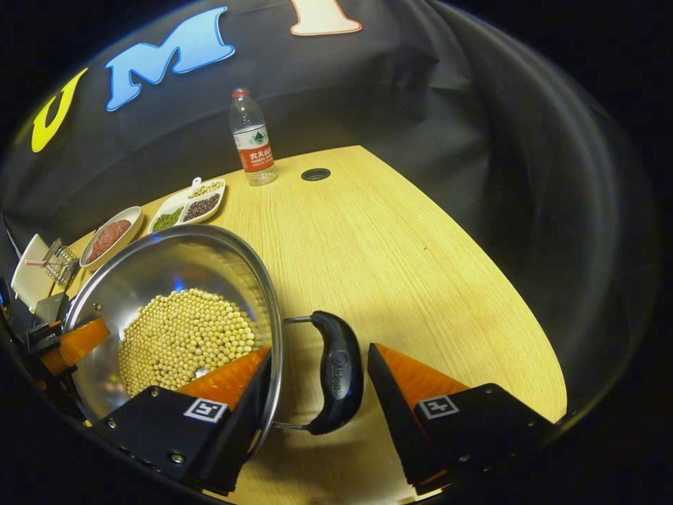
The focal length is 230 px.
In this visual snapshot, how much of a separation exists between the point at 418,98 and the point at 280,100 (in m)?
0.335

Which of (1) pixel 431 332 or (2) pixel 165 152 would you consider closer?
(1) pixel 431 332

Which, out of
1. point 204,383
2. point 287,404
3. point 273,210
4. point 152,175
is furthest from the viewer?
point 152,175

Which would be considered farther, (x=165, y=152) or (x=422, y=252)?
(x=165, y=152)

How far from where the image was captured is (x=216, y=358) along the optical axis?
149mm

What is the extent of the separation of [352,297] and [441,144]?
1.744ft

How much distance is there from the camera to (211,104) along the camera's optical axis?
336 millimetres

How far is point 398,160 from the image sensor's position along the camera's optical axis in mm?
543

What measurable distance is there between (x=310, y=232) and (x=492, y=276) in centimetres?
22.1

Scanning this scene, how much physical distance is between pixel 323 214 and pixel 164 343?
26.4 cm

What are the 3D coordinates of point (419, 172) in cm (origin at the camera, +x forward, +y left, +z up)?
(54.6, -22.7, 24.4)

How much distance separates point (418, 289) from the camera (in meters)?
0.200

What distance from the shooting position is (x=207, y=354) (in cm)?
15.1

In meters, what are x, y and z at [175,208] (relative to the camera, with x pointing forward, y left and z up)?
(0.359, 0.317, 0.102)

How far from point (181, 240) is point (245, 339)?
0.127m

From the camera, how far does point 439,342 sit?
0.518 feet

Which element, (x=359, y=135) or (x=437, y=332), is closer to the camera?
(x=437, y=332)

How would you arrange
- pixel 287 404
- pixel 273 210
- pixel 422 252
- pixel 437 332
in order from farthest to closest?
pixel 273 210
pixel 422 252
pixel 437 332
pixel 287 404

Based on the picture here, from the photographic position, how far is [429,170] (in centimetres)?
53.7

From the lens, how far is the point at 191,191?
1.312 feet

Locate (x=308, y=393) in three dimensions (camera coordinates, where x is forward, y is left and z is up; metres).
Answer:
(0.136, 0.018, -0.118)

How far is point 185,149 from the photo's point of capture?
0.393 meters

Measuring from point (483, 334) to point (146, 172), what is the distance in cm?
72.1
